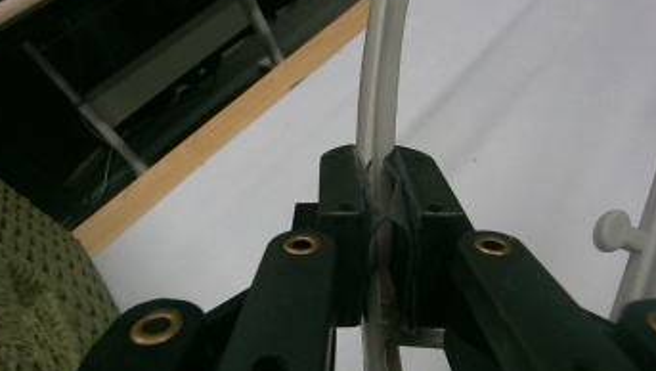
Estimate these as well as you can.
**Question:** Is the separation between the small round peg at (616,230) and the camera under 4 cm? Answer yes or no.
**Answer:** No.

